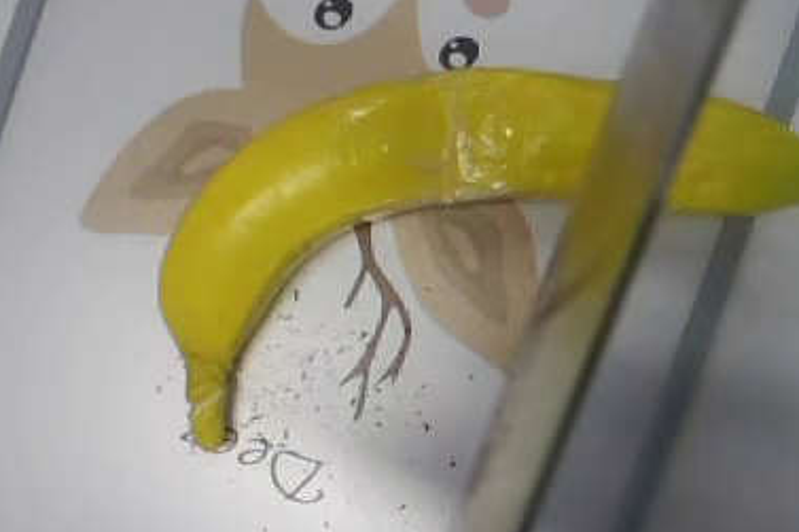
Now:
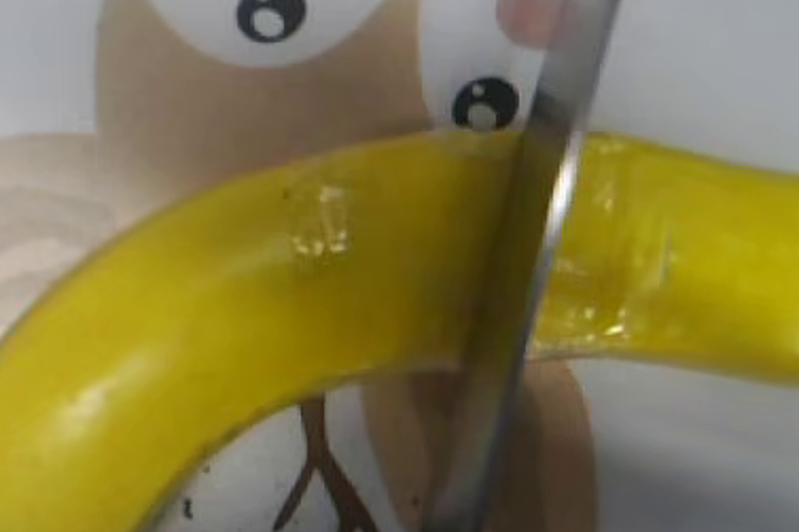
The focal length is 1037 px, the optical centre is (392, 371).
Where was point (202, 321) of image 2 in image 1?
[281, 162]
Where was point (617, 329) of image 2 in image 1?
[508, 159]
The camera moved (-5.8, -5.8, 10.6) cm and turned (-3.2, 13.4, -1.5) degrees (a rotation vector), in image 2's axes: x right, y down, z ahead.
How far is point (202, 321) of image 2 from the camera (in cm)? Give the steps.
Same point in image 1: (281, 162)
Lens distortion: small
Corrected for the turn = (281, 162) rotated by (3.2, -13.4, 1.5) degrees = (28, 81)
Disparity in y = 81 - 321 = -240 px
Pixels from centre = 81 - 371 = -290 px
Depth = (focal length · move down - pixels from centre · move ahead) / disparity = (1037 · (-5.8) - (-290) · 10.6) / (-240) = (-6014.6 - (-3074)) / (-240) = -2940.6 / (-240) = 12.3 cm
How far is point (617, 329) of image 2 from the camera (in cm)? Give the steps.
Same point in image 1: (508, 159)
Lens distortion: small
Corrected for the turn = (508, 159) rotated by (3.2, -13.4, 1.5) degrees = (271, 97)
Disparity in x = 271 - 617 = -346 px
Pixels from centre = 271 - 392 = -121 px
Depth = (focal length · move right - pixels from centre · move ahead) / disparity = (1037 · (-5.8) - (-121) · 10.6) / (-346) = (-6014.6 - (-1282.6)) / (-346) = -4732 / (-346) = 13.7 cm
